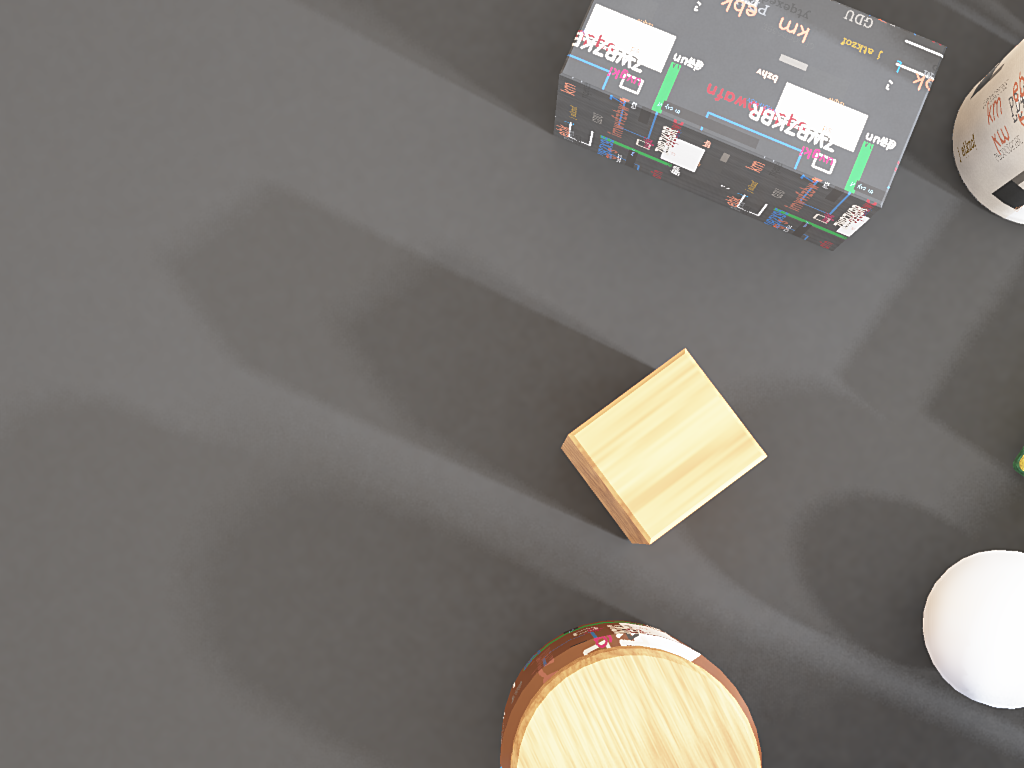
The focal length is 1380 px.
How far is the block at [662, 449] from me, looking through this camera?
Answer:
Depth: 46.5 cm.
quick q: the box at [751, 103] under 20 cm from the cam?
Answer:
No.
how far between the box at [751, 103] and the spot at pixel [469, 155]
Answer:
I get 12.5 cm.
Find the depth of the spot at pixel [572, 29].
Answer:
About 55.7 cm.
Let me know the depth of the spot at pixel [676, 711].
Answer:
Somewhere near 43.4 cm.
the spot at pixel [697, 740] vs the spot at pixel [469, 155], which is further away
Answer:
The spot at pixel [469, 155] sits farther back.
